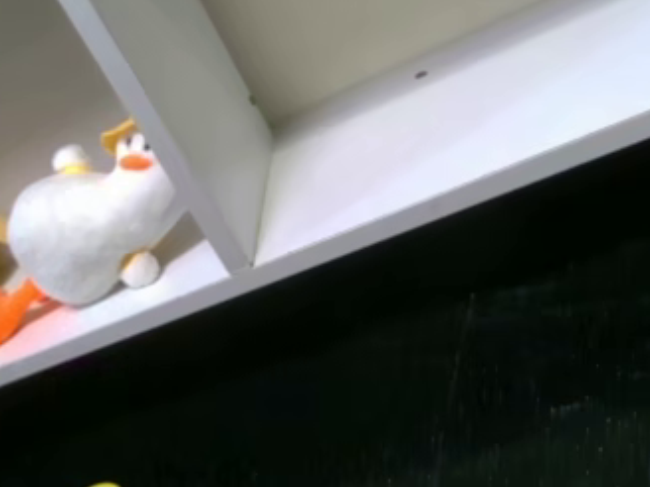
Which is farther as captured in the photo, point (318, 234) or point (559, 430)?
point (318, 234)

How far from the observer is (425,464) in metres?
0.298

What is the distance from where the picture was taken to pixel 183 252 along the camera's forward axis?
1.216 ft

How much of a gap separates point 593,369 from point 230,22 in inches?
12.51

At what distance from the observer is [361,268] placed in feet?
1.474

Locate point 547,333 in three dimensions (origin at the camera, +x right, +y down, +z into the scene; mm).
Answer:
(108, 44, 332)

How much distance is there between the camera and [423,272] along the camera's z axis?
1.362 feet

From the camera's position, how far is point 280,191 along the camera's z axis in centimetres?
38.7

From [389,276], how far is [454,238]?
48mm

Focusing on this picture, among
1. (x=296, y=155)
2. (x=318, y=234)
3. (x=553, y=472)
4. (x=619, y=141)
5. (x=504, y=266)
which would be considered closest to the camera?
(x=553, y=472)

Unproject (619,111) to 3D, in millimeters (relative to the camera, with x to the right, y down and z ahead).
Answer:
(126, -57, 295)

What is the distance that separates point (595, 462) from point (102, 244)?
9.99 inches

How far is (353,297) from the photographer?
42.4 centimetres

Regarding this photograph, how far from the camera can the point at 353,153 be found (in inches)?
15.11

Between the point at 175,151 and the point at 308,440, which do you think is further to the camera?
the point at 308,440

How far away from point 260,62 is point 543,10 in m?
0.193

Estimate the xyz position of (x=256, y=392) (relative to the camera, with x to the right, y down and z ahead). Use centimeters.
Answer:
(-4.2, 9.0, 38.8)

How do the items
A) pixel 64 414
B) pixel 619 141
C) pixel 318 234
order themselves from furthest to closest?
pixel 64 414
pixel 318 234
pixel 619 141

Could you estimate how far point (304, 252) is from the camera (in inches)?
12.53

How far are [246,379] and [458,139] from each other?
19.1 centimetres

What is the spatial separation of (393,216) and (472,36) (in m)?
0.214

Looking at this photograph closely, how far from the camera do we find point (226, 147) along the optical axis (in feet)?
1.192

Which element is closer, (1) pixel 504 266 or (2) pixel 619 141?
(2) pixel 619 141
